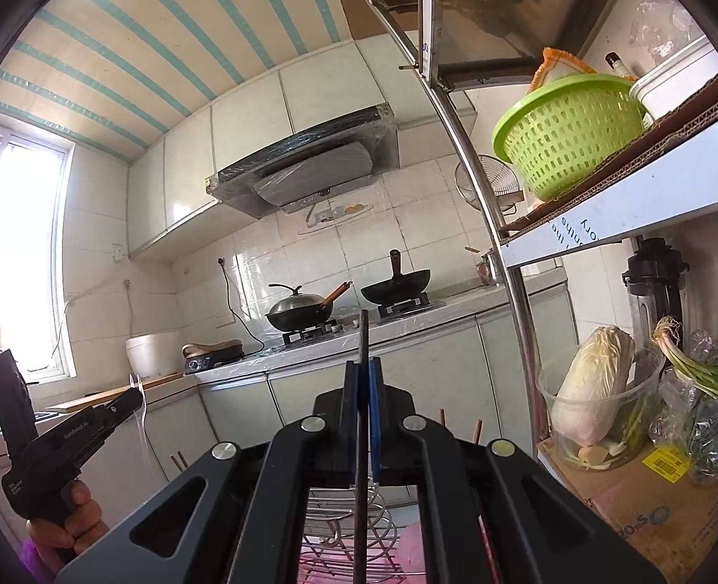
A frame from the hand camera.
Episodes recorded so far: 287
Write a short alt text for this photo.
A wide-angle view from a black gripper in a tiled kitchen with pans on a stove, a range hood and a metal shelf of goods.
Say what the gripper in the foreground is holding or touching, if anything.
It appears to be holding a thin, dark, upright stick between its jaws.
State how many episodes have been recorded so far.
287 episodes
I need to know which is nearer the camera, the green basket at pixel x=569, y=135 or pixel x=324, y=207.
The green basket at pixel x=569, y=135
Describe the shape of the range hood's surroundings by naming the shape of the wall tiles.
The wall tiles are rectangular.
